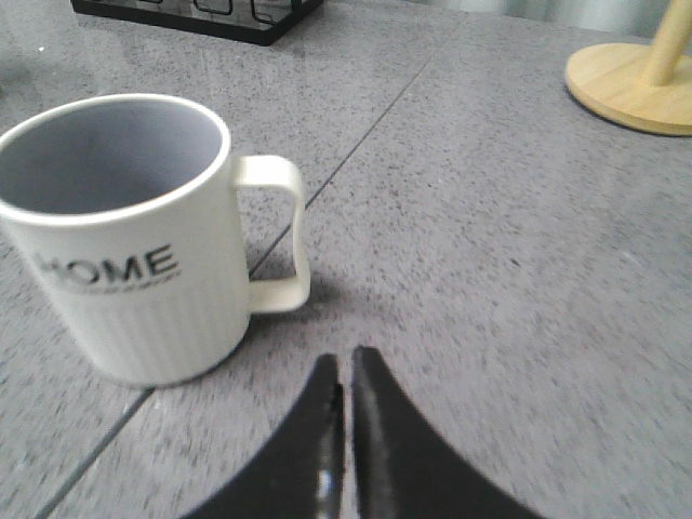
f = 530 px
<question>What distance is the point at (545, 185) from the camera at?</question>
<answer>Roughly 333 millimeters.</answer>
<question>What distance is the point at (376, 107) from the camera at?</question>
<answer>Roughly 405 millimeters.</answer>
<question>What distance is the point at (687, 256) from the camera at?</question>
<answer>Roughly 287 millimeters.</answer>
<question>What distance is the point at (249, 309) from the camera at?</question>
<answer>Roughly 236 millimeters.</answer>
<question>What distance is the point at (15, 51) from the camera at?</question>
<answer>Roughly 472 millimeters.</answer>
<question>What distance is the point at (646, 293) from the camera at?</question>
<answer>Roughly 267 millimeters.</answer>
